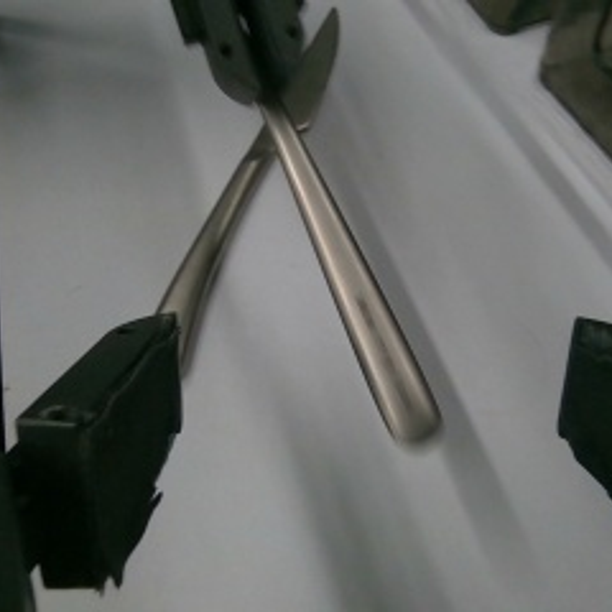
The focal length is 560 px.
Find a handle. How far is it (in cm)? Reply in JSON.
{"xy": [396, 383], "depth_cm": 13.0}
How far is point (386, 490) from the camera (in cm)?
17.4
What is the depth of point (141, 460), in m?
0.079
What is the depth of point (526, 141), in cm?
24.5
